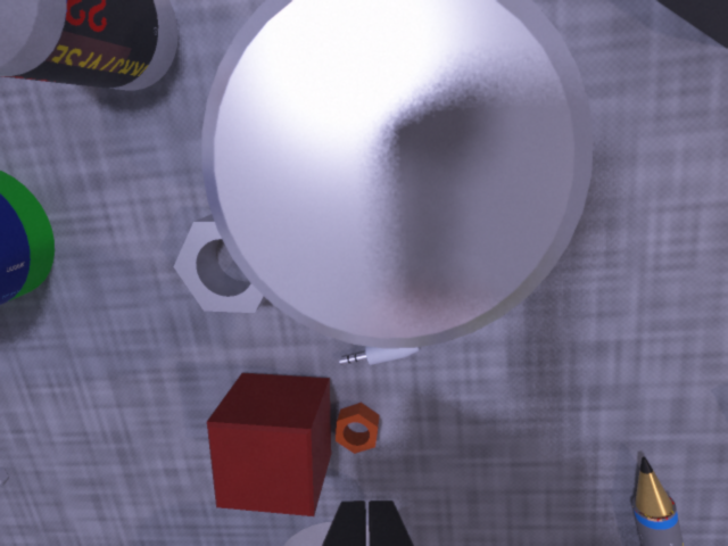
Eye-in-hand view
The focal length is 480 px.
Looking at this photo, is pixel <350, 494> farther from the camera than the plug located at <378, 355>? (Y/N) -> Y
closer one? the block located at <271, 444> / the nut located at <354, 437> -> It's the block.
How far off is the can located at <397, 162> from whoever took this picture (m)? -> 0.077 metres or so.
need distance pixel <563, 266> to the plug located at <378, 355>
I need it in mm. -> My estimate is 88 millimetres.
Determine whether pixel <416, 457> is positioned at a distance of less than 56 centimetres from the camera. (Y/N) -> Y
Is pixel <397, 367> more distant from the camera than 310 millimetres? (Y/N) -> N
